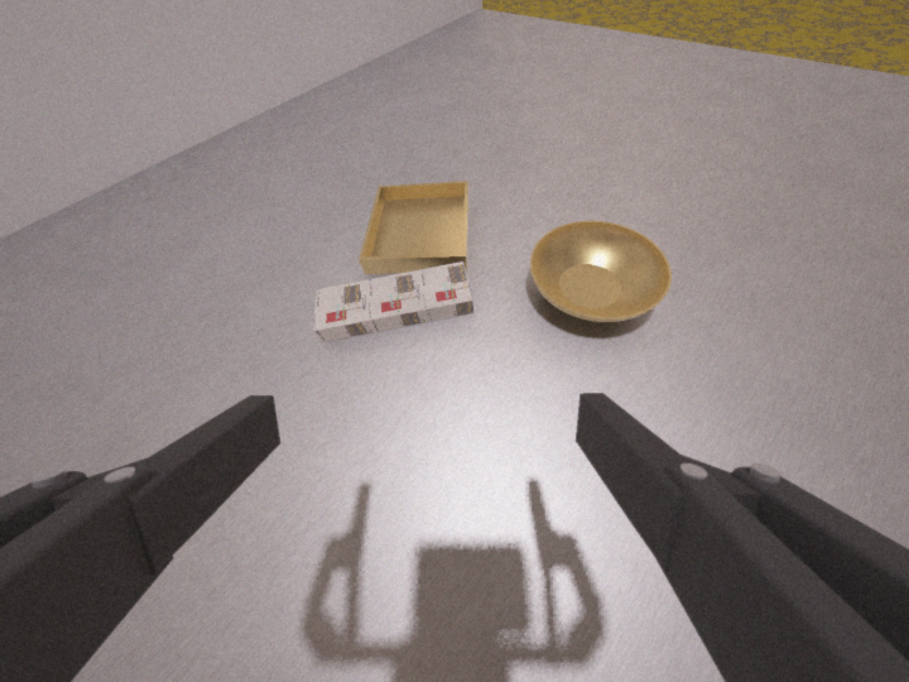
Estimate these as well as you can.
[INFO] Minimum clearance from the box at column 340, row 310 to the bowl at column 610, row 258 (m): 0.060
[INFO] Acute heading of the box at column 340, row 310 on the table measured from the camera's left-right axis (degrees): 10
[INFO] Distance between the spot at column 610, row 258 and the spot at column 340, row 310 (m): 0.282
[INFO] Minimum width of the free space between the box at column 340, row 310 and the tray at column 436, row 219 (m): 0.006
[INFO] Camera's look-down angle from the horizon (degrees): 58
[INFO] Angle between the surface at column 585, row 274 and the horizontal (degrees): 0
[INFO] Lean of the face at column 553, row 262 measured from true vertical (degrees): 57
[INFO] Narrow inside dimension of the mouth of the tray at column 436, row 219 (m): 0.109
